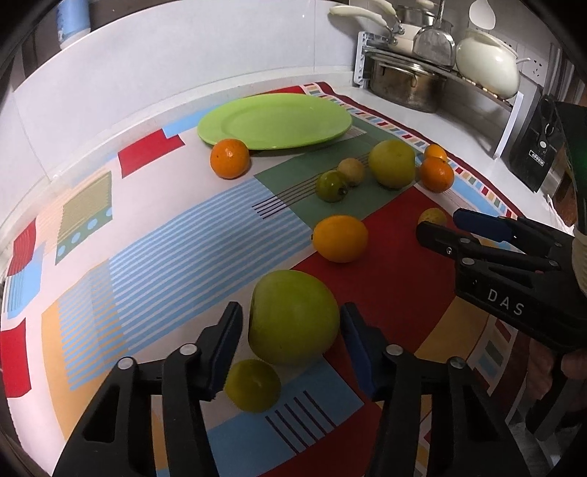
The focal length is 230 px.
In this picture, how far from the camera is the big green apple near 292,316? No need to be exact. -> Somewhere near 4 inches.
How much distance separates the camera from the small green fruit near 252,385? No need to be exact. -> Its depth is about 4 inches.
I want to know how far the surface at 190,255 is from the camera. No need to be exact. -> About 7 inches.
Measured from the camera, is the surface at 331,77 farther than the surface at 145,185? -> yes
If you measured from the camera, would the surface at 303,159 or the surface at 274,208 be closer? -> Closer: the surface at 274,208
Camera distance of the surface at 254,103? No need to be exact. -> It's about 13 inches away.
What's the distance from my viewpoint to the surface at 305,185? No need to be exact. -> Roughly 8 inches.
